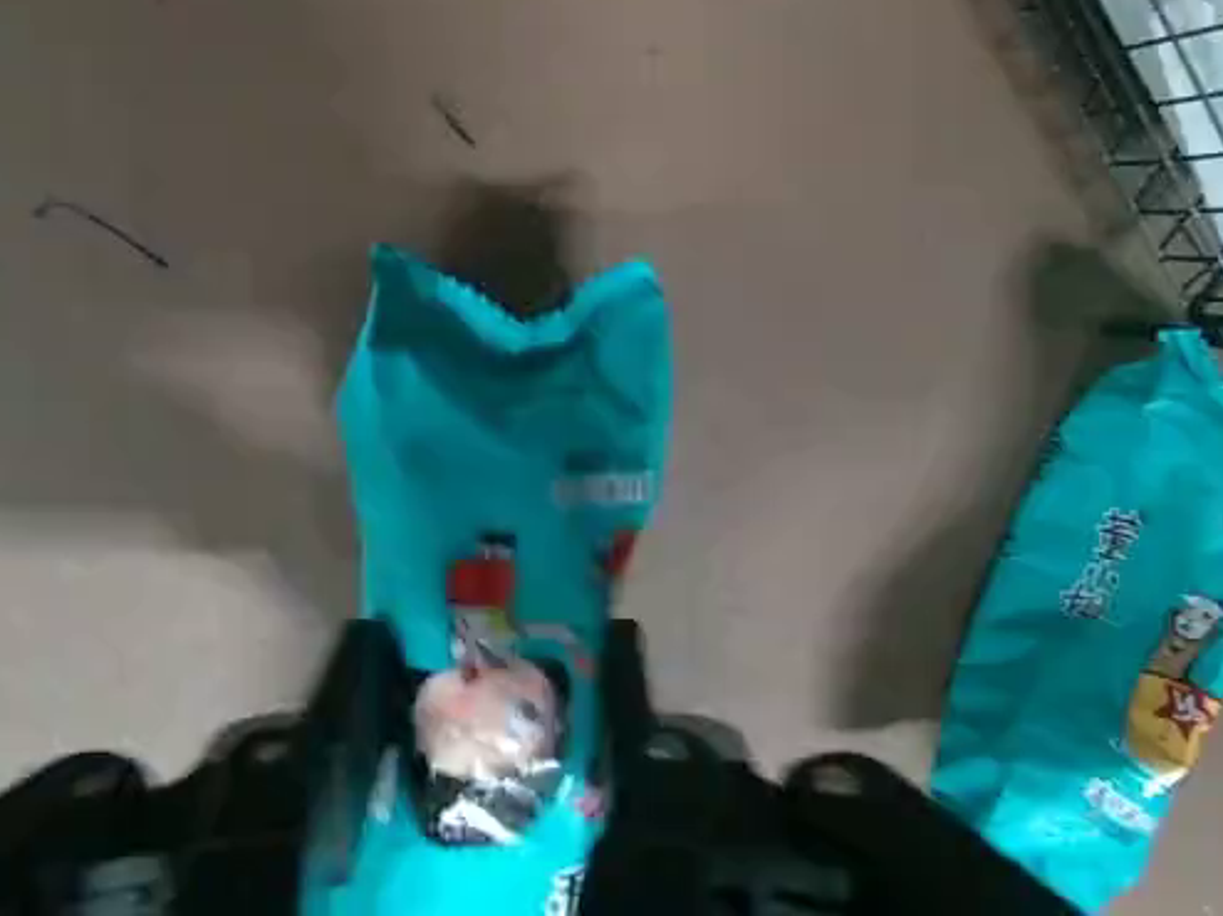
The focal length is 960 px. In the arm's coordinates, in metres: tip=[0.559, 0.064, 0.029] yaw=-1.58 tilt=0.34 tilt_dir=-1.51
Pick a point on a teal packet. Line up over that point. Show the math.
Teal packet: pixel (1135, 575)
Going straight down, the gripper lands at: (495, 661)
Gap right in the picture ≈ 0.133 m
Gap up in the picture ≈ -0.001 m
Picture right, in the arm's axes = (cos(yaw), sin(yaw)) = (cos(-1.58), sin(-1.58)) = (-0.009, -1.000)
Picture up, in the arm's axes = (-sin(yaw), cos(yaw)) = (1.000, -0.009)
Move = gap right * picture right + gap up * picture up = 0.133 * (-0.009, -1.000) + (-0.001) * (1.000, -0.009) = (-0.002, -0.133) m
New position = tip + move = (0.559, 0.064) + (-0.002, -0.133) = (0.557, -0.069) m
Length of the move = sqrt((-0.002)^2 + (-0.133)^2) = 0.133 m
Lined up before moving (within 0.02 m)? 0.133 >= 0.02, so no
